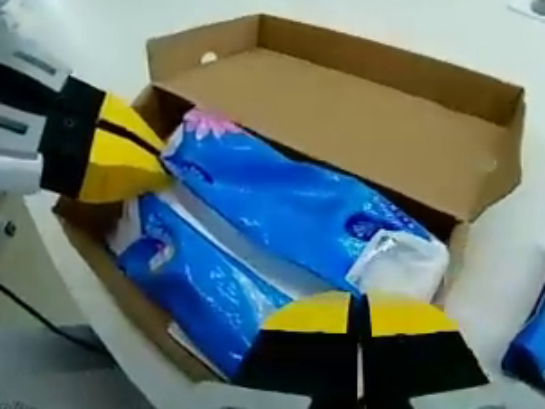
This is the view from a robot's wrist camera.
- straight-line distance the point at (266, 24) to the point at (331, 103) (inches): 6.2
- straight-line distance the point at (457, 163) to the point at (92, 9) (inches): 32.6
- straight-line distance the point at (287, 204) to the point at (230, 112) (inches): 6.4
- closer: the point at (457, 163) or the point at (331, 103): point at (457, 163)
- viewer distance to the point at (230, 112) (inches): 11.3
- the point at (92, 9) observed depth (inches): 28.2
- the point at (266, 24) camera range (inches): 15.5
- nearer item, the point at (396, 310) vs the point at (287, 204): point at (396, 310)
